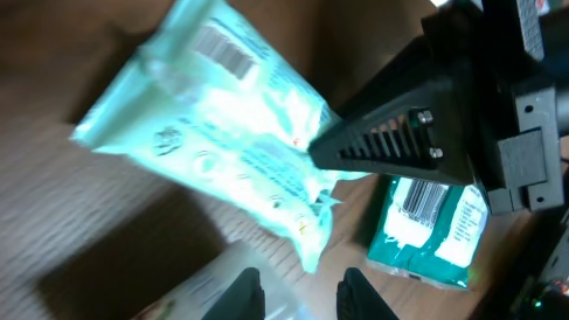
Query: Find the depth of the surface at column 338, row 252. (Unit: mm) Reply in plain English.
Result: The depth is 246 millimeters.
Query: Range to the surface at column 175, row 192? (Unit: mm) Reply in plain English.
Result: Depth: 180 millimeters.
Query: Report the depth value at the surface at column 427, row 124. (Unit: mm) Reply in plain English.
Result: Around 169 millimeters.
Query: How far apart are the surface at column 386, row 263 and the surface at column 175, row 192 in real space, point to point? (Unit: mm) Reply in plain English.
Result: That's roughly 155 millimeters.
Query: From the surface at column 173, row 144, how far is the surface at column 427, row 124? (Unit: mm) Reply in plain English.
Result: Roughly 110 millimeters.
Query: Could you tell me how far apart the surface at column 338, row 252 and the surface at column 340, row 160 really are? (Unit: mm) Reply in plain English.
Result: Estimated: 79 millimeters.
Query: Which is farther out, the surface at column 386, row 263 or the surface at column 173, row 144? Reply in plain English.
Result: The surface at column 386, row 263.
